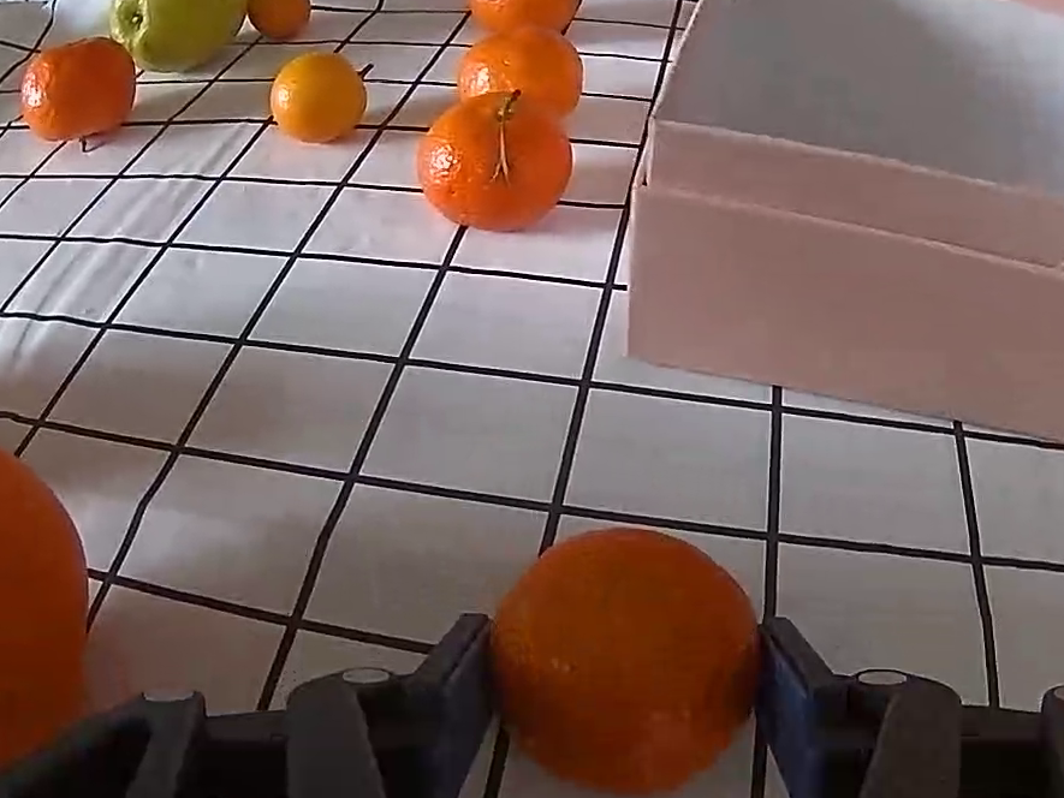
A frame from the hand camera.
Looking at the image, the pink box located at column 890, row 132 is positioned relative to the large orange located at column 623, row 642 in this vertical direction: up.
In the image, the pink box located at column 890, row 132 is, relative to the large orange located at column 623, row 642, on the right.
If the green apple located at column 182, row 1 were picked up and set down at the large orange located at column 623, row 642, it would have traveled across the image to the right.
